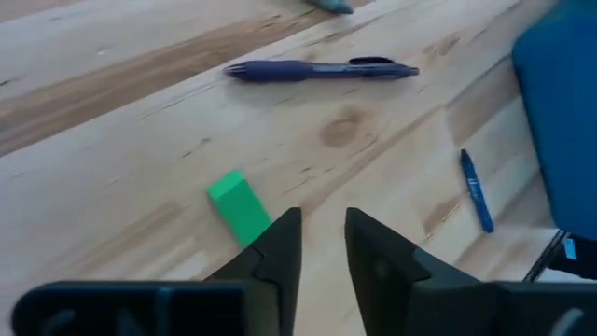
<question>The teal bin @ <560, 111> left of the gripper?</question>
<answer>no</answer>
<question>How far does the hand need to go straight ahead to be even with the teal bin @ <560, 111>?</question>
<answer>Roughly 0.192m ahead of the tips.</answer>
